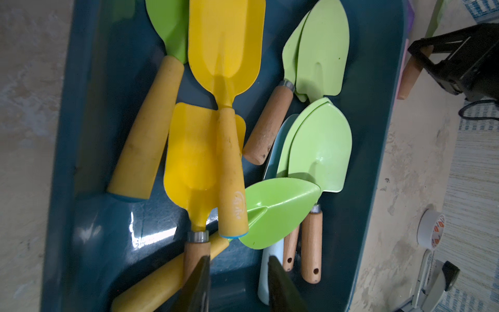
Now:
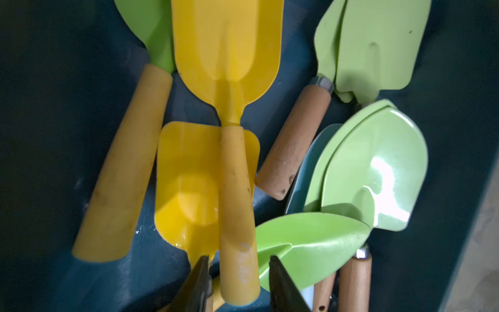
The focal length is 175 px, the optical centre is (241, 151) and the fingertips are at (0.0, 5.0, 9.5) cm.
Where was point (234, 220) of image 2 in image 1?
[230, 174]
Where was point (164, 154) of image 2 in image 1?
[174, 127]
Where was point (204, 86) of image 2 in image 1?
[206, 79]
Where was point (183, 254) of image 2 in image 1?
[184, 212]
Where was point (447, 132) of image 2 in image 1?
[361, 123]
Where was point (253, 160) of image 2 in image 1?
[241, 136]
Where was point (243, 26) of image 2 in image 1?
[235, 39]
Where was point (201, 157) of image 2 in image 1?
[202, 133]
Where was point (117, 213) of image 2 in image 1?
[146, 161]
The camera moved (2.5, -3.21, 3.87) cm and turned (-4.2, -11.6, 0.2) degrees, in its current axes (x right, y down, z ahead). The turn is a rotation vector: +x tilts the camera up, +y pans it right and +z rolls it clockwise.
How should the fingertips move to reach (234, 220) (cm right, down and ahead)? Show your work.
Match in image 1: (230, 174)
Lens distortion: small
With the camera's turn undone = (230, 174) rotated by (4.2, 11.6, -0.2) degrees = (266, 161)
Disparity in y = 161 - 220 = -59 px
Pixels from centre = 161 - 151 = 10 px
Depth = (focal length * move down - pixels from centre * move ahead) / disparity = (175 * (-3.21) - 10 * 3.87) / (-59) = (-561.75 - 38.7) / (-59) = -600.45 / (-59) = 10.2 cm
Right of the camera: about -0.4 cm
Down from the camera: about 3.8 cm
From the fingertips = (right, down, depth) - fingertips = (-0.4, 3.8, 10.2) - (0.0, 5.0, 9.5) = (-0.4, -1.2, 0.7) cm
Is that point where the fingertips would close? maybe
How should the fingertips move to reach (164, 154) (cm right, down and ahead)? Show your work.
Match in image 1: (174, 127)
Lens distortion: small
With the camera's turn undone = (174, 127) rotated by (4.2, 11.6, -0.2) degrees = (212, 116)
Disparity in x = 212 - 164 = 48 px
Pixels from centre = 212 - 241 = -29 px
Depth = (focal length * move right - pixels from centre * move ahead) / disparity = (175 * 2.5 - (-29) * 3.87) / 48 = (437.5 - (-112.23)) / 48 = 549.73 / 48 = 11.5 cm
Right of the camera = (x - centre x) * depth / focal length = (164 - 241) * 11.5 / 175 = -5.1 cm
Down from the camera = (y - centre y) * depth / focal length = (154 - 151) * 11.5 / 175 = 0.2 cm
From the fingertips = (right, down, depth) - fingertips = (-5.1, 0.2, 11.5) - (0.0, 5.0, 9.5) = (-5.1, -4.8, 2.0) cm
Is that point where the fingertips would close? no
